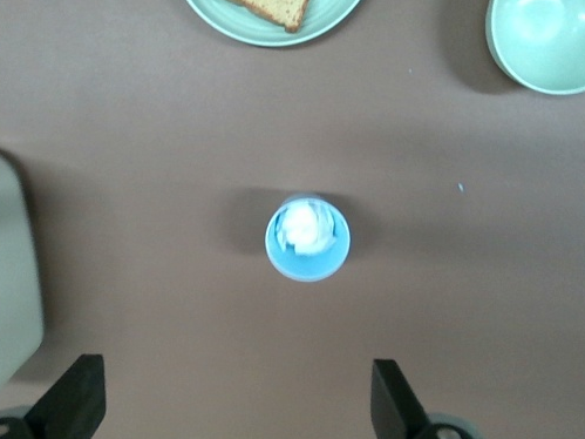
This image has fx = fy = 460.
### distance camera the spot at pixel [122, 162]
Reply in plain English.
From where the picture was taken, the spot at pixel [122, 162] is about 47.3 cm away.

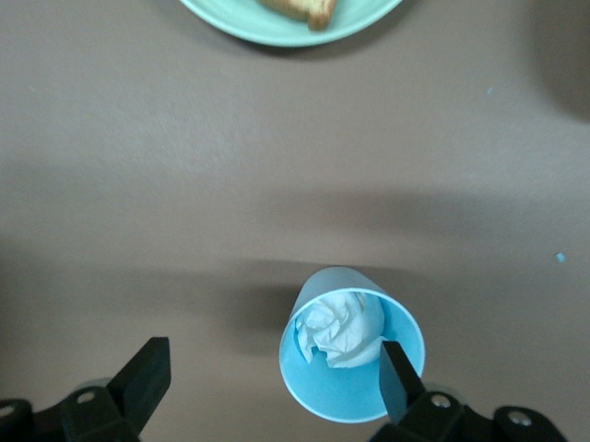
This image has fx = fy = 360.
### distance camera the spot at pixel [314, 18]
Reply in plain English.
From where the picture was taken, the spot at pixel [314, 18] is about 22.2 cm away.

